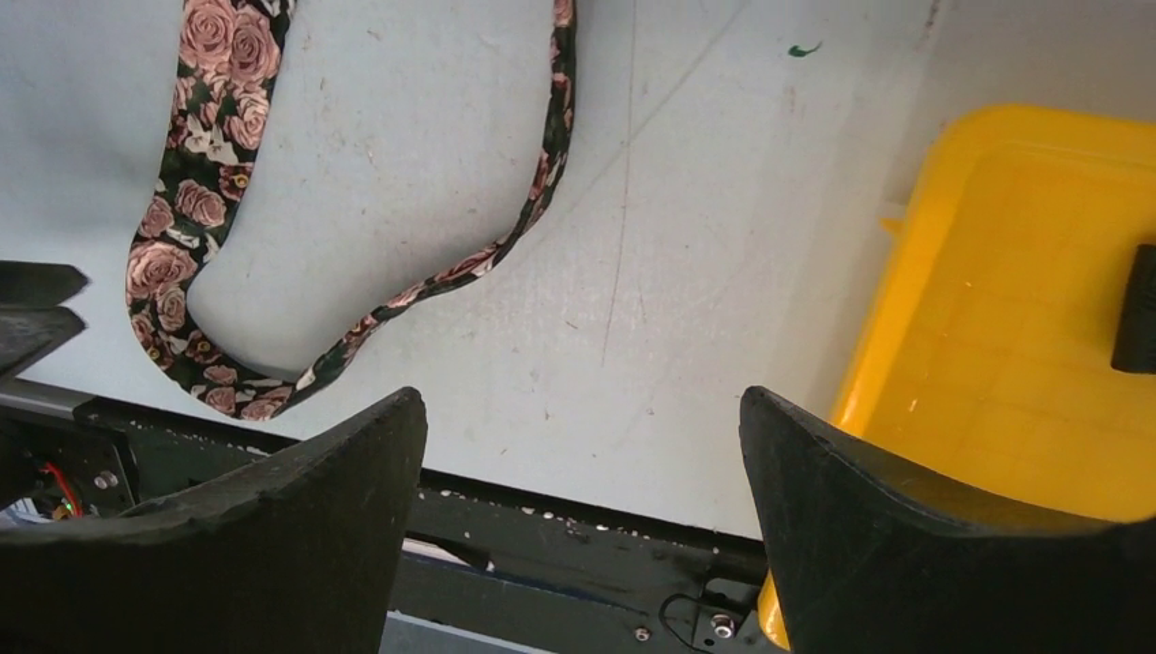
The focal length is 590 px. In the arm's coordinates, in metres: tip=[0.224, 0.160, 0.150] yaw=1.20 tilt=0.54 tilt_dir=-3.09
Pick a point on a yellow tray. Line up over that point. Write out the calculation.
Yellow tray: at (984, 391)
Where the gripper would land: (656, 250)
Gap right in the picture ≈ 0.153 m
Gap up in the picture ≈ -0.059 m
Picture right, in the arm's axes = (cos(yaw), sin(yaw)) = (cos(1.20), sin(1.20)) = (0.362, 0.932)
Picture up, in the arm's axes = (-sin(yaw), cos(yaw)) = (-0.932, 0.362)
Move = gap right × picture right + gap up × picture up = 0.153 × (0.362, 0.932) + (-0.059) × (-0.932, 0.362) = (0.110, 0.121) m
Goal = tip + move = (0.224, 0.160) + (0.110, 0.121) = (0.334, 0.281) m
Length of the move = √(0.110² + 0.121²) = 0.164 m
Lined up already (within 0.02 m)? 0.164 ≥ 0.02, so no
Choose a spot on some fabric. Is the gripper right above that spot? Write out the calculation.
Fabric: at (235, 30)
Where the gripper would land: (656, 250)
Gap right in the picture ≈ -0.200 m
Gap up in the picture ≈ 0.101 m
Picture right, in the arm's axes = (cos(yaw), sin(yaw)) = (cos(1.20), sin(1.20)) = (0.362, 0.932)
Picture up, in the arm's axes = (-sin(yaw), cos(yaw)) = (-0.932, 0.362)
Move = gap right × picture right + gap up × picture up = -0.200 × (0.362, 0.932) + 0.101 × (-0.932, 0.362) = (-0.167, -0.150) m
Goal = tip + move = (0.224, 0.160) + (-0.167, -0.150) = (0.057, 0.010) m
Length of the move = √((-0.167)² + (-0.150)²) = 0.224 m
Lined up (within 0.02 m)? 0.224 ≥ 0.02, so no
